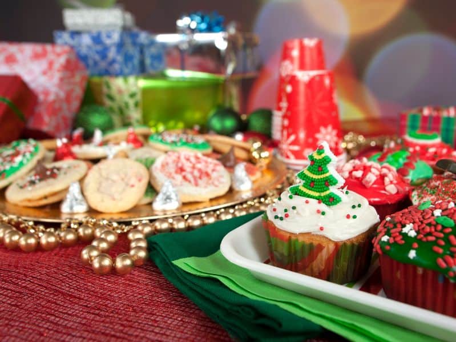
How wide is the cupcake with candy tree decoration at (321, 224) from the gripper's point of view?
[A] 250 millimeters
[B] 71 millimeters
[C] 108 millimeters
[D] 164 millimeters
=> B
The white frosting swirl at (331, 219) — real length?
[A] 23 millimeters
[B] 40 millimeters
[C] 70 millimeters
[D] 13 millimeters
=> C
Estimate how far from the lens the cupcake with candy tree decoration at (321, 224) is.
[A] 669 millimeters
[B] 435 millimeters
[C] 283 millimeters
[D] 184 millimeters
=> B
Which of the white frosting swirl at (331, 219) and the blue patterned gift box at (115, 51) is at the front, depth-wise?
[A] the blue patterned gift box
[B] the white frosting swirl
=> B
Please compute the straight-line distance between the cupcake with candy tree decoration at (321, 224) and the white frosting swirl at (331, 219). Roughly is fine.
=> 7 millimeters
